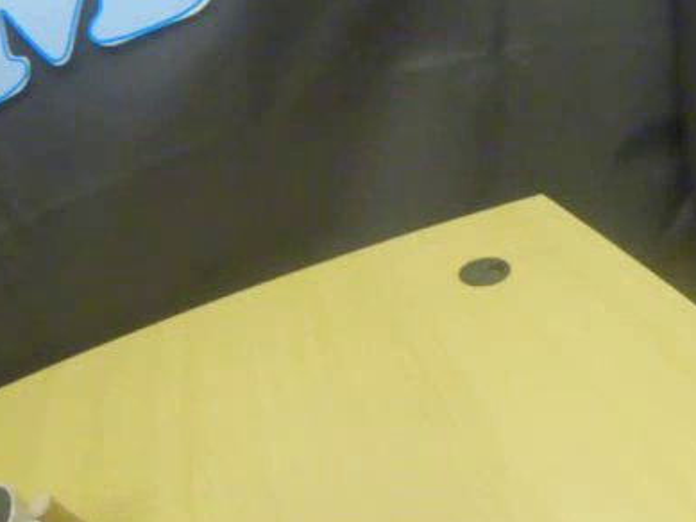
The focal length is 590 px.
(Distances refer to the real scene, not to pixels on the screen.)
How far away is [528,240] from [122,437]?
51.6cm

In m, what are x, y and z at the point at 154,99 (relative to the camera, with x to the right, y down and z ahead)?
(-0.255, -0.230, 0.673)

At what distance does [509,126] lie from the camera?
73.6 cm

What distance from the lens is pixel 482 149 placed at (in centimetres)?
75.3

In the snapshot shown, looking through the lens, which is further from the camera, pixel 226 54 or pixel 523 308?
pixel 226 54

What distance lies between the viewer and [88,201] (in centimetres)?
72.3

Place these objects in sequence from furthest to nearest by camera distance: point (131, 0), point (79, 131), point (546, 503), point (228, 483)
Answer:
point (79, 131), point (131, 0), point (228, 483), point (546, 503)

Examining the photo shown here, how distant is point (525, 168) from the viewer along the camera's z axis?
756 mm

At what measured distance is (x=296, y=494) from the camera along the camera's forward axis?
40.9cm

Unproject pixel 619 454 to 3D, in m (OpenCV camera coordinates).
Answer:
(0.184, 0.153, 0.344)

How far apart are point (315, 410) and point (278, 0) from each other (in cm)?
52.4

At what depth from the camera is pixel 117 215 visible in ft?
2.420

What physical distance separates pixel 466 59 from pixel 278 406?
0.520 m

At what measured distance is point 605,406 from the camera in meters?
0.389

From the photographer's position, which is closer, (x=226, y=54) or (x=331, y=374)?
(x=331, y=374)

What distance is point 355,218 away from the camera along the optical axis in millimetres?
783

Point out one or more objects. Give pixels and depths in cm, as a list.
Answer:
- tabletop (498, 471): 36.9 cm

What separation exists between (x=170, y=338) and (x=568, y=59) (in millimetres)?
618
